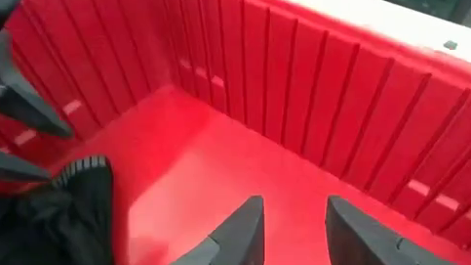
Operator: Determine the left-right offset of the black garment at x=38, y=230 from the fingertips.
a) 24.6 centimeters to the left
b) 24.6 centimeters to the right
Robot: a
Operator: Along the hand's up/down axis, how far is the black garment at x=38, y=230 from the gripper's pointing line?
a) 13.0 centimeters down
b) 13.0 centimeters up
Robot: a
Operator: Would the gripper still be short of the black garment at x=38, y=230 after advancing 40 centimeters in the direction it points?
a) Yes
b) No
Robot: b
